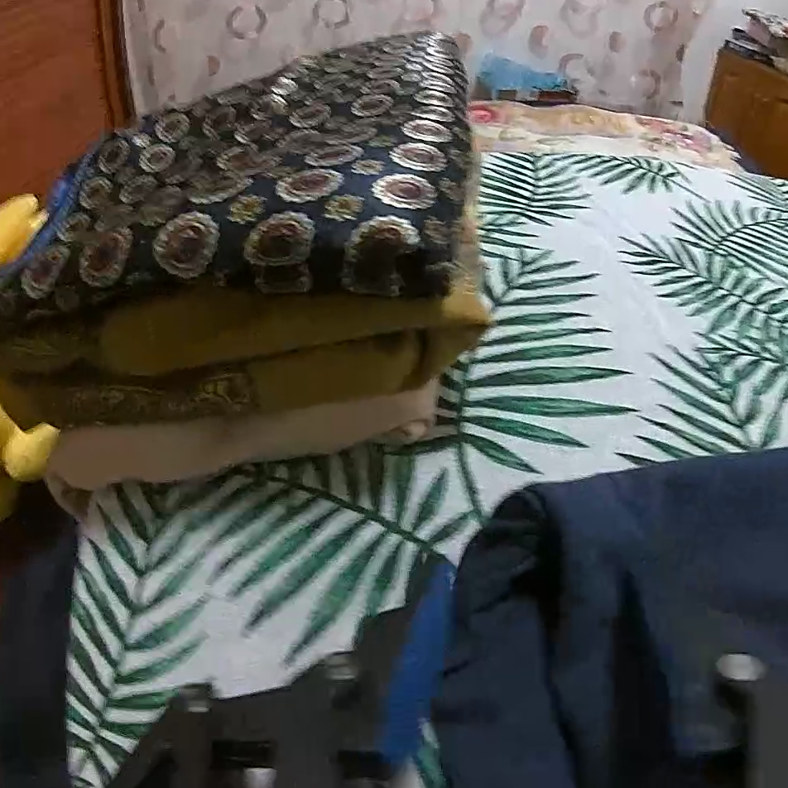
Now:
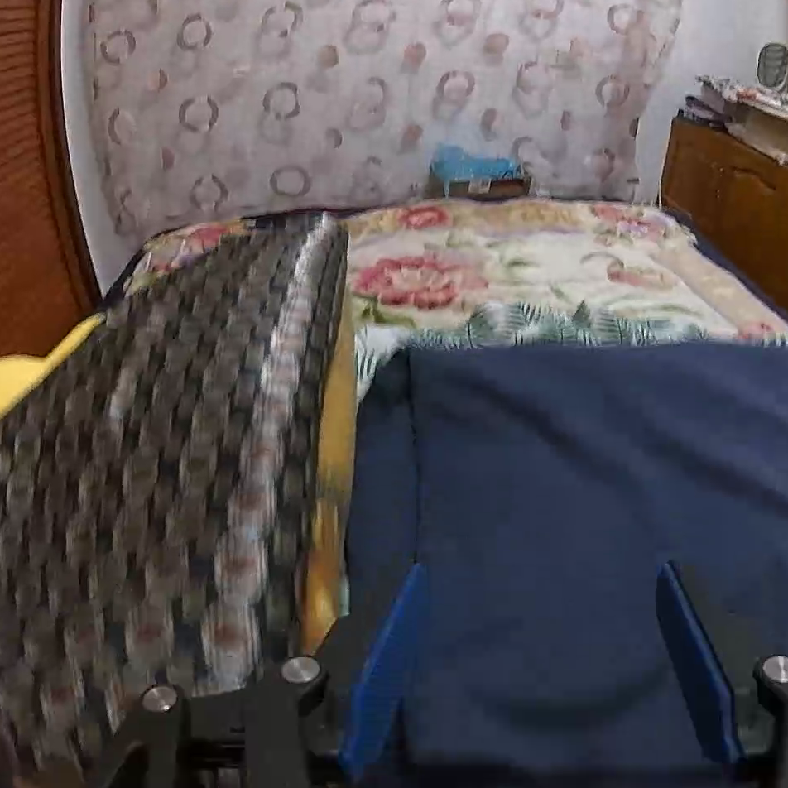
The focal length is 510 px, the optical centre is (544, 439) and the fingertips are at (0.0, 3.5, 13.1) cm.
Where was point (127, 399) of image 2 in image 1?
[289, 89]
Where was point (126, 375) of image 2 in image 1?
[284, 80]
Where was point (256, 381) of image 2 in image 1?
[416, 86]
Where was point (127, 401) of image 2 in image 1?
[288, 90]
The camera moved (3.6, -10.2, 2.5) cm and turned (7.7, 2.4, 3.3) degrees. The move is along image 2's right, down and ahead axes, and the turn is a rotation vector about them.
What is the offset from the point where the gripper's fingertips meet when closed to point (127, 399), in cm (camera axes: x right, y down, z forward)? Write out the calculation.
Same point in image 1: (289, 89)
Lens distortion: too large to triangulate
Depth by eye ≈ 14.3 cm
Right of the camera ≈ -15.6 cm
Down from the camera ≈ -1.5 cm
Offset = (right, down, depth) - fingertips = (-15.6, -1.5, 14.3) - (0.0, 3.5, 13.1) = (-15.6, -5.0, 1.2) cm
Between the fingers? no
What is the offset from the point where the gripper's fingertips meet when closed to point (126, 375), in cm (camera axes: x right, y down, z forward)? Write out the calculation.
Same point in image 1: (284, 80)
Lens distortion: too large to triangulate
Depth by eye ≈ 14.9 cm
Right of the camera ≈ -16.5 cm
Down from the camera ≈ -2.5 cm
Offset = (right, down, depth) - fingertips = (-16.5, -2.5, 14.9) - (0.0, 3.5, 13.1) = (-16.5, -6.0, 1.8) cm
Between the fingers? no
